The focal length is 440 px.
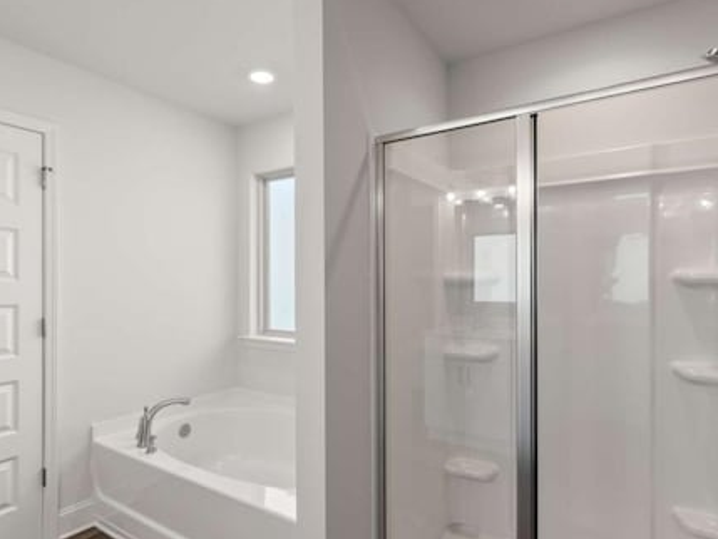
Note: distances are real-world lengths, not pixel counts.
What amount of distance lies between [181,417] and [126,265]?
101 cm

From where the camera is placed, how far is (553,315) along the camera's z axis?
5.15ft

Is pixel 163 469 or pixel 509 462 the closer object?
pixel 509 462

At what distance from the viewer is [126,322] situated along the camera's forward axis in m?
2.54

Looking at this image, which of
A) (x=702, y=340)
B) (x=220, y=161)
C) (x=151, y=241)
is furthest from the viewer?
(x=220, y=161)

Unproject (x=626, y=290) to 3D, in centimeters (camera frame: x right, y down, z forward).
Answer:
(92, 8, 160)

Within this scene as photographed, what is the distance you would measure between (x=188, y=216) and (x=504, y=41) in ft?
6.99

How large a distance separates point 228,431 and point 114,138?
1.97 m

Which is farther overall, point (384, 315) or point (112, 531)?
point (112, 531)

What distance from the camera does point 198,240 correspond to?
301 centimetres

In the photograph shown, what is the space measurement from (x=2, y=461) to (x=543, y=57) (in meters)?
3.24

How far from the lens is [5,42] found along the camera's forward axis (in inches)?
80.5

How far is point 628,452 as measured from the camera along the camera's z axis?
1.64 m

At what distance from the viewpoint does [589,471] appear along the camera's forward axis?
5.43ft

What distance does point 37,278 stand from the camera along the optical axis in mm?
2116

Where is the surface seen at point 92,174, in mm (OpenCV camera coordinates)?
(-1481, -520, 2385)

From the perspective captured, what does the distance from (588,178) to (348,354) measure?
1.04 m

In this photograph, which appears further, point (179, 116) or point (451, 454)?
point (179, 116)

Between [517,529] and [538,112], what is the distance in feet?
4.46

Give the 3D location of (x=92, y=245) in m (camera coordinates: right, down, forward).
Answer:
(-1.48, -0.13, 2.37)

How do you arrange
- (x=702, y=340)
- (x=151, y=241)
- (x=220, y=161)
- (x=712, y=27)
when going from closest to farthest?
(x=702, y=340), (x=712, y=27), (x=151, y=241), (x=220, y=161)

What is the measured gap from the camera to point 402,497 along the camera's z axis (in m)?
1.74

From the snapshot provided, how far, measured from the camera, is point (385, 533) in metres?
1.71
